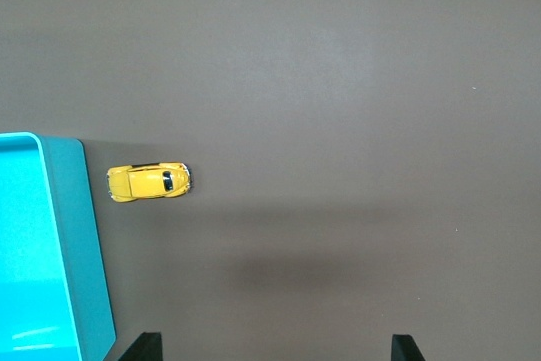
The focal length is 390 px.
Prompt: From which side should air be blown at the yellow car to move it toward the photo's middle, left or right?
Response: Left

Prompt: To slide the yellow car to the nearest side edge of the photo, which way should it move, left or right?
Response: Left

